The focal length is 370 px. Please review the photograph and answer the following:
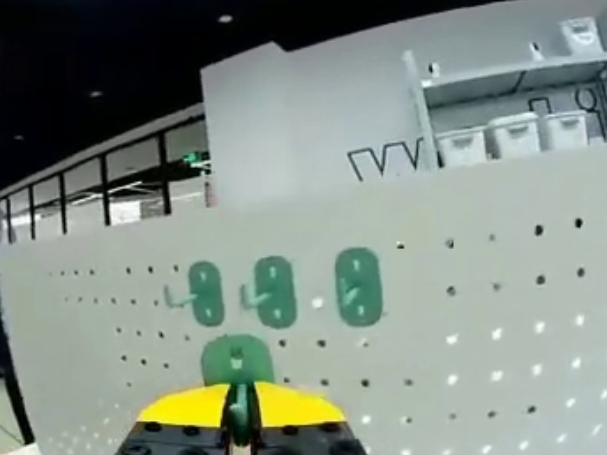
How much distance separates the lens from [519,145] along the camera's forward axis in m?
1.81

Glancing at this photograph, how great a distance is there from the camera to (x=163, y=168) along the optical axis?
3.89 m

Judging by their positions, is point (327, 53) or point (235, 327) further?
point (327, 53)

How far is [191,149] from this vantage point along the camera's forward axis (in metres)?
3.76

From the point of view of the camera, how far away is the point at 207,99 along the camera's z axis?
2.94 meters

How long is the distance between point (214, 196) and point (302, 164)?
29.43 inches

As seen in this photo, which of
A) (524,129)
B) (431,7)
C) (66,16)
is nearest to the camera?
(524,129)

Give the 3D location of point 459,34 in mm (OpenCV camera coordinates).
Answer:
(1253, -1416, 2396)

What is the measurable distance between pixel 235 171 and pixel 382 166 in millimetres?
1120

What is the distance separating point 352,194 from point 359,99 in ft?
8.77

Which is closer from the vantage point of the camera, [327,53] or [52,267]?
[52,267]

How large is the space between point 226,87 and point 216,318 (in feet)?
9.70

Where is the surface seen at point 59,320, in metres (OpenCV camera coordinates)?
(-0.247, 0.101, 0.318)

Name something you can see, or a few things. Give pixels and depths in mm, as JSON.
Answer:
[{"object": "green hook", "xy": [237, 362], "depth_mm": 127}, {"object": "white pegboard", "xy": [496, 341], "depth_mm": 181}]

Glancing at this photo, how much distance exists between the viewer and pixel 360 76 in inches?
105.17

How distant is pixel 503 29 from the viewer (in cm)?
226.6

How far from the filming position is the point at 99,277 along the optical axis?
0.29 m

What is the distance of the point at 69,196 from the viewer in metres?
4.40
